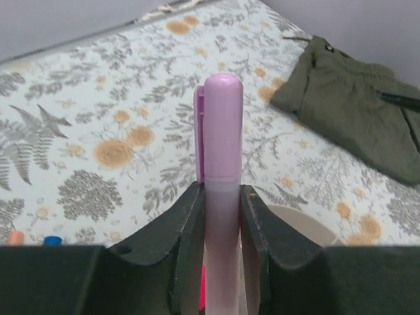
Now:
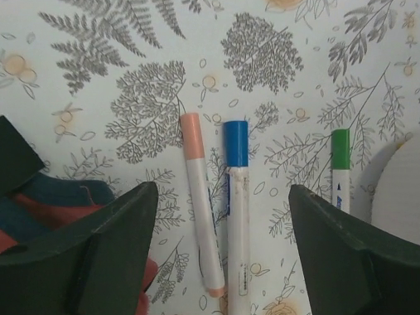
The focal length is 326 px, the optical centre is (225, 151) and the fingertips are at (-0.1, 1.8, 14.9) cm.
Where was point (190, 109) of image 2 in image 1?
[19, 230]
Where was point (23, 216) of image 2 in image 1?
out of view
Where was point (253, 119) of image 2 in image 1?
[72, 239]
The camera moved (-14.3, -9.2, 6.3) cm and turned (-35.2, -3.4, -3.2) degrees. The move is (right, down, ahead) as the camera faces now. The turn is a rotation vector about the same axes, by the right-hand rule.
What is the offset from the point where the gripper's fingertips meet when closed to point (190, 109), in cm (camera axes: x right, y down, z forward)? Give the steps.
In image 1: (19, 230)
Lens distortion: small
With the camera's turn undone = (19, 230) rotated by (35.2, 3.4, 3.2) degrees = (37, 11)
Shift in x = 37 - 190 = -153 px
Pixels from centre = 37 - 225 = -188 px
Depth = (focal length * move right - pixels from centre * move ahead) / shift = (326 * (-14.3) - (-188) * 6.3) / (-153) = (-4661.8 - (-1184.4)) / (-153) = -3477.4 / (-153) = 22.7 cm
Right of the camera = (x - centre x) * depth / focal length = (190 - 225) * 22.7 / 326 = -2.4 cm
Down from the camera = (y - centre y) * depth / focal length = (109 - 151) * 22.7 / 326 = -2.9 cm
Offset = (right, down, depth) - fingertips = (-2.4, -2.9, 22.7) - (-0.1, 1.8, 14.9) = (-2.3, -4.7, 7.8) cm
Between the fingers? no
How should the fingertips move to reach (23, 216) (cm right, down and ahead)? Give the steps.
In image 1: out of view, so can't triangulate
Depth ~ 17.4 cm
Right of the camera = (x - centre x) * depth / focal length = (23 - 225) * 17.4 / 326 = -10.8 cm
Down from the camera = (y - centre y) * depth / focal length = (216 - 151) * 17.4 / 326 = 3.5 cm
Offset = (right, down, depth) - fingertips = (-10.8, 3.5, 17.4) - (-0.1, 1.8, 14.9) = (-10.7, 1.7, 2.5) cm
Between the fingers? no
